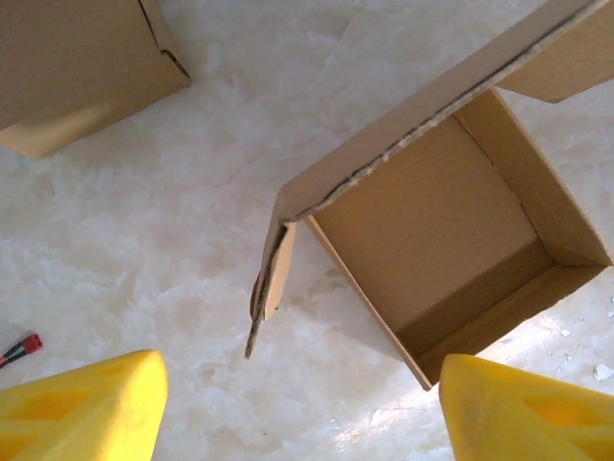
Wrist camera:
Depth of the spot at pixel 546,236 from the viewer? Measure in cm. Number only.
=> 28.7
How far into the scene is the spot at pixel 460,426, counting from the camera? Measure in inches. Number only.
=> 3.3
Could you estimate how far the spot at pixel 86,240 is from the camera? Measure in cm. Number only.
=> 31.7
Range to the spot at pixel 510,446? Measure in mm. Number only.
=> 64
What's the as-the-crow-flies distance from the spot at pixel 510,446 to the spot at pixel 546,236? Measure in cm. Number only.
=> 27.2
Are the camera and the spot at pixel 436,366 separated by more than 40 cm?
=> No.
